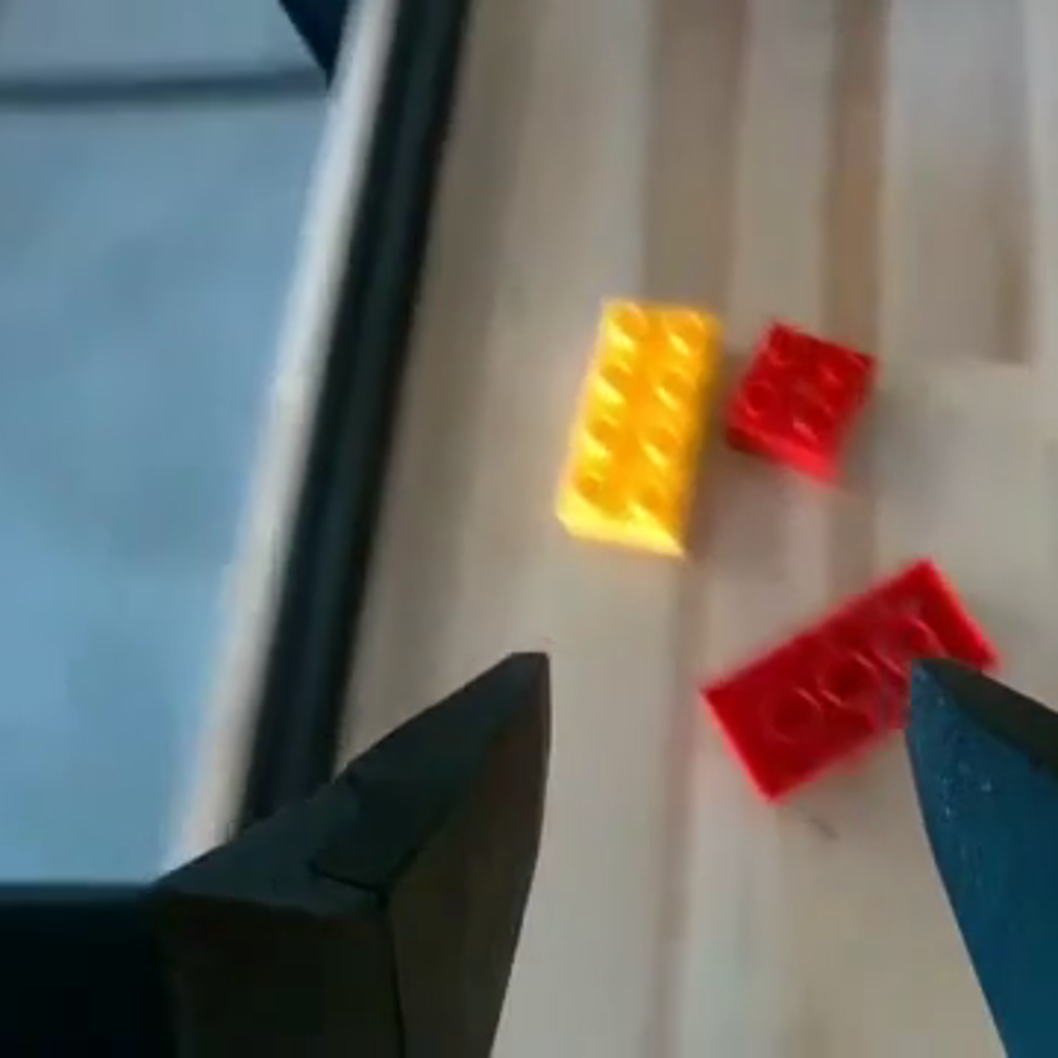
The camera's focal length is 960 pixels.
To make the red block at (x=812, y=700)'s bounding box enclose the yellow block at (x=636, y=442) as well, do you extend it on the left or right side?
left
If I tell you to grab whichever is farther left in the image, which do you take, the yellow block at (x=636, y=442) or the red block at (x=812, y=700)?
the yellow block
